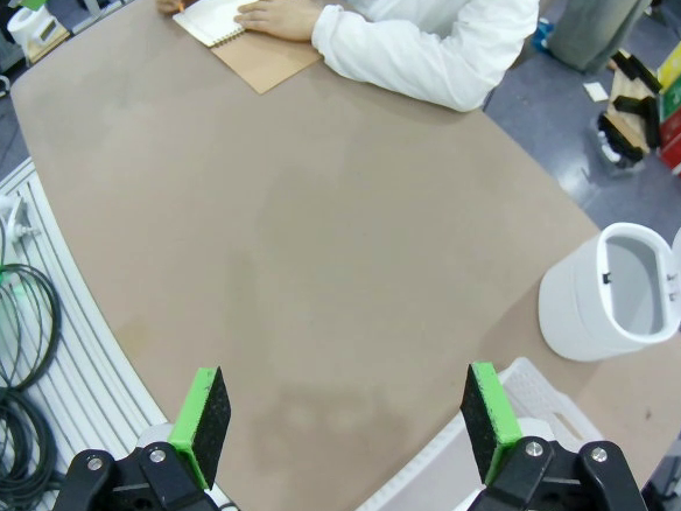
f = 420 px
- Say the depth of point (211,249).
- Depth: 50.1 cm.
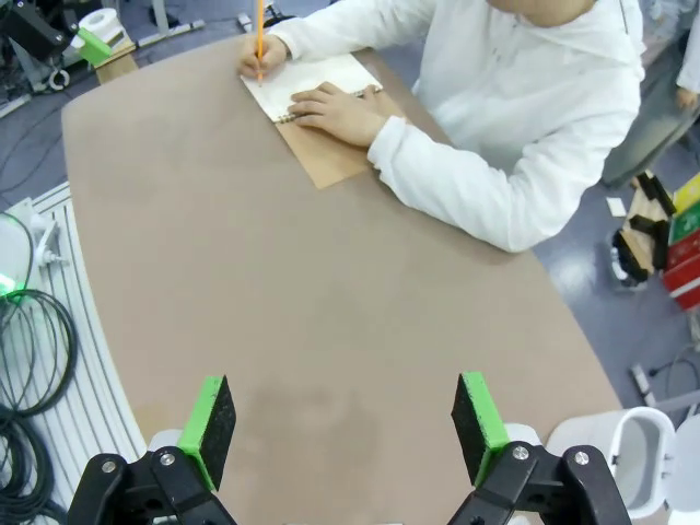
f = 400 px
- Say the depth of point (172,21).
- Depth: 195.1 cm.
